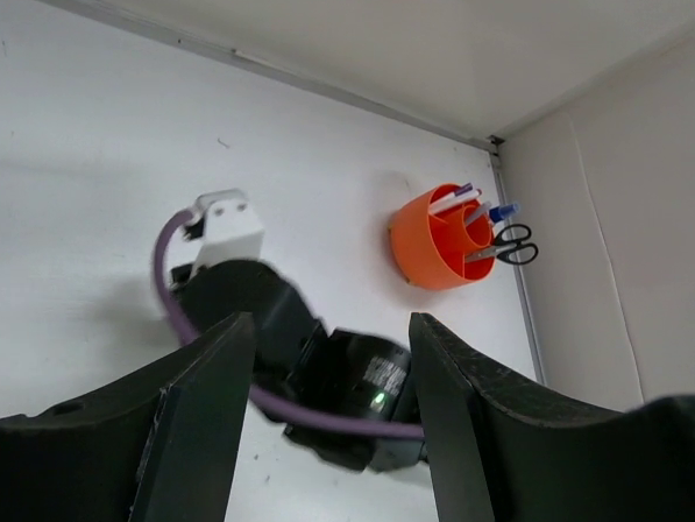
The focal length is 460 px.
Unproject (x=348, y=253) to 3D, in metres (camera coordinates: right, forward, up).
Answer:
(0.002, 0.641, 0.010)

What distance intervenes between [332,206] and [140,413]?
0.586 m

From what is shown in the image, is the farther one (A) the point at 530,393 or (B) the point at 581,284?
(B) the point at 581,284

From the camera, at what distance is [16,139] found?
43.1 cm

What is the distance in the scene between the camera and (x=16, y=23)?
0.461 meters

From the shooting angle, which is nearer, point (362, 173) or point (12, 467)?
point (12, 467)

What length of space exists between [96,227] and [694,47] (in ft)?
2.985

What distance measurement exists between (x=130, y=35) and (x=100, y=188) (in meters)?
0.201

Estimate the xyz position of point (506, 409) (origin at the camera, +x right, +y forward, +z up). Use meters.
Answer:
(0.024, 0.068, -0.022)

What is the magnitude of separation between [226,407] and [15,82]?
0.490 m

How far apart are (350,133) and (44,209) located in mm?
434

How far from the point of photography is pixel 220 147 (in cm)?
56.4

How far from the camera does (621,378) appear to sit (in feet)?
2.584

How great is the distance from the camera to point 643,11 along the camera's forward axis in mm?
654

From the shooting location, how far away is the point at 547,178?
36.20 inches

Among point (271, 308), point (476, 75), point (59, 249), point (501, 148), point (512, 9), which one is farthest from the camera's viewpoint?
point (501, 148)

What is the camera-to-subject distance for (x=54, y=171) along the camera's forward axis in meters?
0.443

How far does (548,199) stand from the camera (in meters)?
0.914

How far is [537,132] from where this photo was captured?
0.945m

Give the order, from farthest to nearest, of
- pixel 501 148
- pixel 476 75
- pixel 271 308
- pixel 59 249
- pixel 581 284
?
pixel 501 148, pixel 581 284, pixel 476 75, pixel 59 249, pixel 271 308

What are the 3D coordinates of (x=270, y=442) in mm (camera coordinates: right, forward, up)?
(-85, 496, -200)

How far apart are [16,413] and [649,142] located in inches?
37.38
